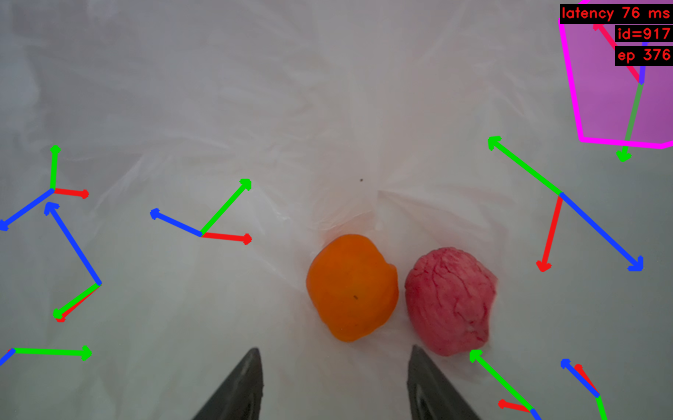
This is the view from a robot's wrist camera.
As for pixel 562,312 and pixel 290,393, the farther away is pixel 562,312.
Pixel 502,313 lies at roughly 20.9 cm from the camera.
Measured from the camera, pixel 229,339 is 20.8 cm away.
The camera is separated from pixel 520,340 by 19.4 cm.
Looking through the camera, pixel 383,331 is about 20.6 cm away.
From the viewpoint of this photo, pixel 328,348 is 19.9 cm away.
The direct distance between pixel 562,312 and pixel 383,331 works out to 15.1 cm.
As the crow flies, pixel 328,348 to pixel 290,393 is 4.0 cm.
